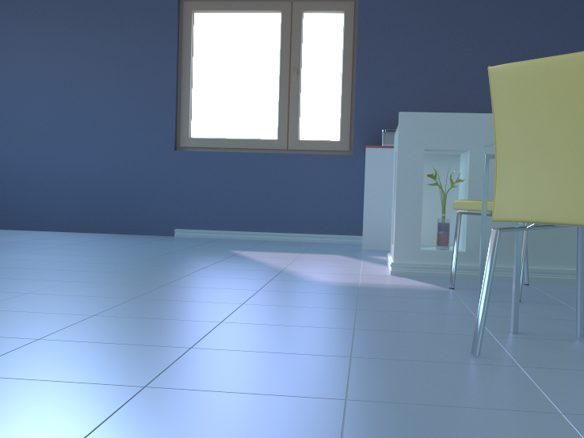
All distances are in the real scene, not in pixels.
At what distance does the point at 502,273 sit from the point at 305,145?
8.71ft

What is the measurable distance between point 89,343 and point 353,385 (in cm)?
69

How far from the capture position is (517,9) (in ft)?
18.0

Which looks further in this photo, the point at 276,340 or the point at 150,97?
the point at 150,97

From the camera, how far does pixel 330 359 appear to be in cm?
163

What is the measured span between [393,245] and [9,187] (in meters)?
3.82

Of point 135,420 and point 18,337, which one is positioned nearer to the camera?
point 135,420

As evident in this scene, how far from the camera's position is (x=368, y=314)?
2267mm

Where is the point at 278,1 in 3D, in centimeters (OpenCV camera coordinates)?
(-11, -176, 573)

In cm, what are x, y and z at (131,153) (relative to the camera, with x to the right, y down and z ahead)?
(-134, -55, 586)

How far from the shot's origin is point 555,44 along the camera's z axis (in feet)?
17.9

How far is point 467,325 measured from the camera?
83.7 inches

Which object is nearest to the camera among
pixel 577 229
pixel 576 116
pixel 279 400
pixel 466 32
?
pixel 279 400

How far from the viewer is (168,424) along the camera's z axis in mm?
1142

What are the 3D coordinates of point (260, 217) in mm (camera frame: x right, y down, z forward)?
(-260, -13, 5756)

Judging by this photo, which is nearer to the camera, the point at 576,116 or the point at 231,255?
the point at 576,116

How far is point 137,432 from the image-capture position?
110cm

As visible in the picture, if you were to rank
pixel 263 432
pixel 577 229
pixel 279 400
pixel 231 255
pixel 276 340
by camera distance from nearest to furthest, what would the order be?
pixel 263 432, pixel 279 400, pixel 276 340, pixel 577 229, pixel 231 255

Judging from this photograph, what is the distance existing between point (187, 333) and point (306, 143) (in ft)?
13.1

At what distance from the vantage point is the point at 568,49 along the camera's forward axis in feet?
17.9

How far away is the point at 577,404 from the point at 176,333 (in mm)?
1013

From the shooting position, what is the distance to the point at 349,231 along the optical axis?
18.6ft

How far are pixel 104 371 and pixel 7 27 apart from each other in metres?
5.28
